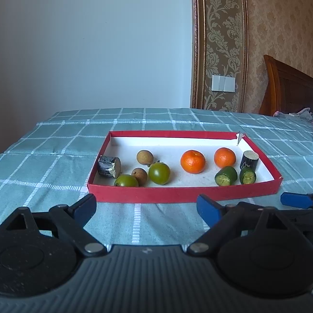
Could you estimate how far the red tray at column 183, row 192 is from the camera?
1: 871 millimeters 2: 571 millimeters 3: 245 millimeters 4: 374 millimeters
3
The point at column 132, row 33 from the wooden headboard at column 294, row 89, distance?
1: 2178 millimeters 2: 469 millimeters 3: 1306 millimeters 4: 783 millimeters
3
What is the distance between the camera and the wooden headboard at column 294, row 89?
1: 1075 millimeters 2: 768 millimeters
1
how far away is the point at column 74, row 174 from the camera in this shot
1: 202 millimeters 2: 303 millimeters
2
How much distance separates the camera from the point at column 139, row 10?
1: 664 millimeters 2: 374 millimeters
1
